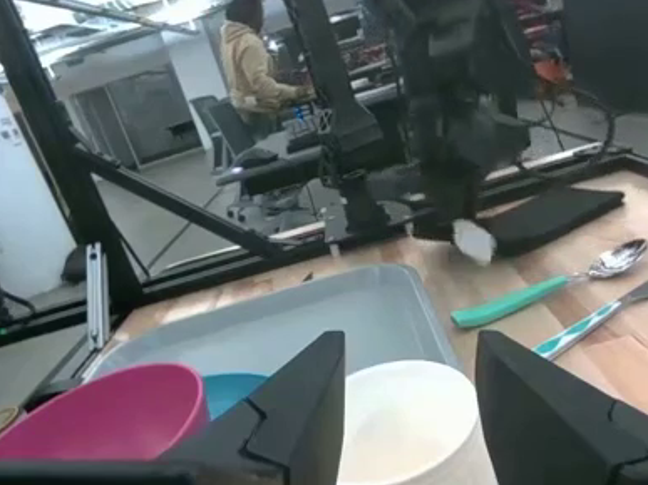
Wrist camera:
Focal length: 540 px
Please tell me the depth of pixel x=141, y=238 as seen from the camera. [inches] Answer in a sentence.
Pixel x=141, y=238 is at a depth of 34.0 inches.
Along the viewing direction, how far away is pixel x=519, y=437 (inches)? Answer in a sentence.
Pixel x=519, y=437 is at a depth of 3.2 inches.
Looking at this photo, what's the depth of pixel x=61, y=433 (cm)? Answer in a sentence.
The range from the camera to pixel x=61, y=433 is 36.5 centimeters.
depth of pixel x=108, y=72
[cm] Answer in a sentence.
Pixel x=108, y=72 lies at roughly 453.0 centimeters from the camera.
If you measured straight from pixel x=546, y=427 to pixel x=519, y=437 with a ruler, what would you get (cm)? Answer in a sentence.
In the real scene, pixel x=546, y=427 and pixel x=519, y=437 are separated by 1.0 centimeters, point to point.
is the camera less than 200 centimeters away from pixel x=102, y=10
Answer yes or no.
no
